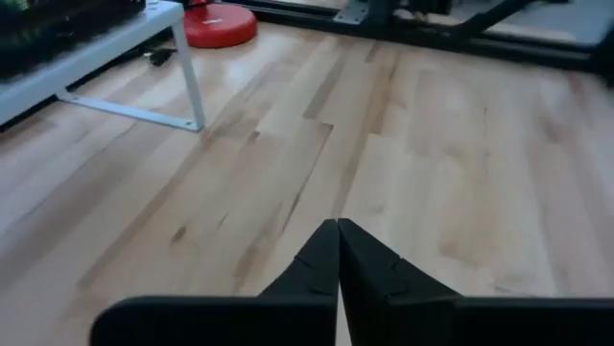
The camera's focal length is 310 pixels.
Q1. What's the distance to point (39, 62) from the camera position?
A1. 7.5 inches

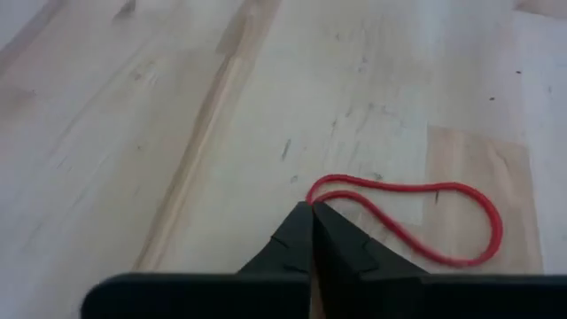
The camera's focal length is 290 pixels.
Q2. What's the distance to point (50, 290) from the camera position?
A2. 3.8 inches

